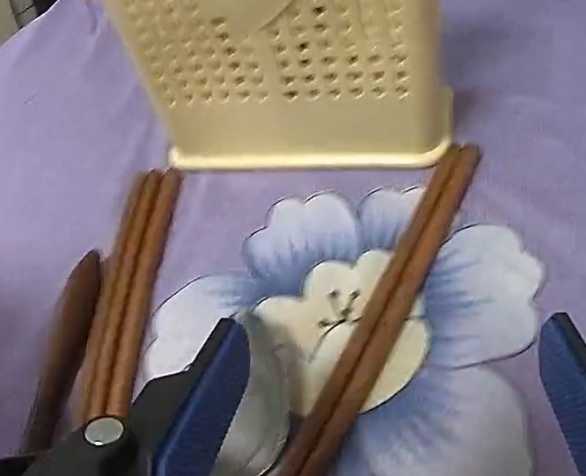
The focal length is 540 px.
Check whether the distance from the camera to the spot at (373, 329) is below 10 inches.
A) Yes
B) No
A
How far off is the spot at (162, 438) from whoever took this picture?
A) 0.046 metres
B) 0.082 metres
B
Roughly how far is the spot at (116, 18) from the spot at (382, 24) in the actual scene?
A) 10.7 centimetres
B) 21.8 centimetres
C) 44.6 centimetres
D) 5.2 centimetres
A
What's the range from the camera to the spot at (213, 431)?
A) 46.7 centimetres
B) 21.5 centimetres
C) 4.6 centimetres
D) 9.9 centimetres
D
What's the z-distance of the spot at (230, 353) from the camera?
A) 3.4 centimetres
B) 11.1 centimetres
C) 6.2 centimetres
B
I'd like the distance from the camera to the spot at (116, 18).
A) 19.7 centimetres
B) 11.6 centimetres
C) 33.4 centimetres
A
